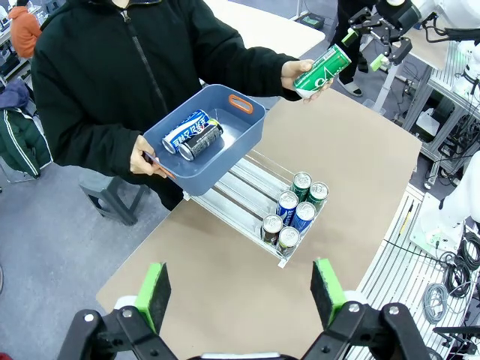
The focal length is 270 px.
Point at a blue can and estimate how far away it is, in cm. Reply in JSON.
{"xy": [190, 125], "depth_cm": 66.0}
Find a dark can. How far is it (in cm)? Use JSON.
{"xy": [211, 131], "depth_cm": 65.0}
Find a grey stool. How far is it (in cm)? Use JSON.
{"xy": [99, 187], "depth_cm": 143.4}
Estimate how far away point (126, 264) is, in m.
0.751
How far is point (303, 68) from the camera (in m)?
0.576
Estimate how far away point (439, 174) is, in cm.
184.2
